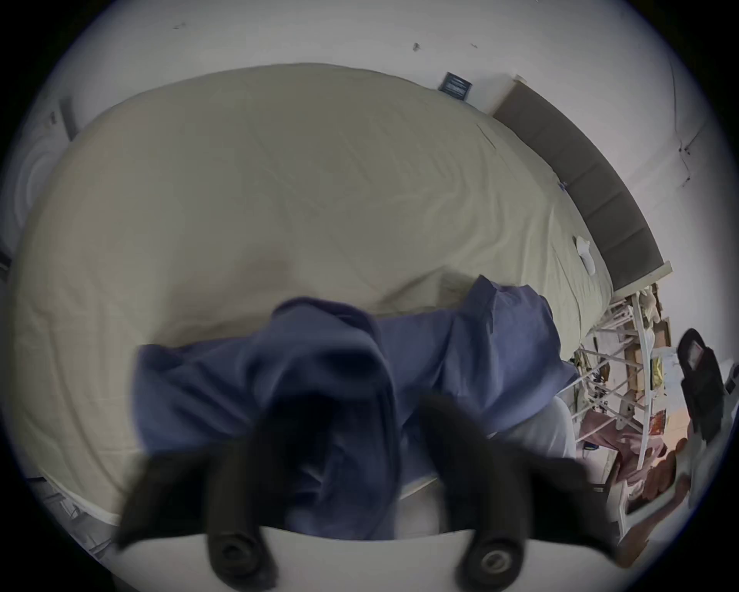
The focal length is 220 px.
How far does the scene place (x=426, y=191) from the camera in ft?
0.914

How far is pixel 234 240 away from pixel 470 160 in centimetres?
46.7

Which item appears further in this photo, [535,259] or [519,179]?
[519,179]

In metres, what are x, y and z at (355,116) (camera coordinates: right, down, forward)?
(-0.027, -0.332, 0.314)

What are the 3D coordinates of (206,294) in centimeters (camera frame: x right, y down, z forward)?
(-13.5, -0.2, 14.8)

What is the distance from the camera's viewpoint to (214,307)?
14.7 cm

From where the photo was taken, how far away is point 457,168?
0.341m

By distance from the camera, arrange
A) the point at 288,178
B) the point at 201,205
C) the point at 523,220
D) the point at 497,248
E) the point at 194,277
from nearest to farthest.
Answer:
the point at 194,277, the point at 201,205, the point at 288,178, the point at 497,248, the point at 523,220

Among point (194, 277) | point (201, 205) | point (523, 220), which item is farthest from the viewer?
point (523, 220)

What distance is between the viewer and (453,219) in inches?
10.80

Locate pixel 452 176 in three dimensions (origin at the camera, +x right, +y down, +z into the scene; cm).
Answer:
(14.2, -20.7, 32.2)

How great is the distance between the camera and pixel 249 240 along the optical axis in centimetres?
17.6

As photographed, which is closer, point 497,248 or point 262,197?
point 262,197

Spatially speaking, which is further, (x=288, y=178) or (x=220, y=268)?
(x=288, y=178)

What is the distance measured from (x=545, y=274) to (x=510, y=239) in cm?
10.9

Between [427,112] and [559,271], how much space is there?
20.54 inches

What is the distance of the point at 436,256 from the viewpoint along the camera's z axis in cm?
23.8

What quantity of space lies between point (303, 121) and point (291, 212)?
211 mm

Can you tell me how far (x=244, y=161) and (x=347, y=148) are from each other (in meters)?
0.142

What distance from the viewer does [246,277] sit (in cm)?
16.5

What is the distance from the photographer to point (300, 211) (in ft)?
0.669

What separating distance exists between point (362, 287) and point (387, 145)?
0.259 m

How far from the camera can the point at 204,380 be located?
11.6cm
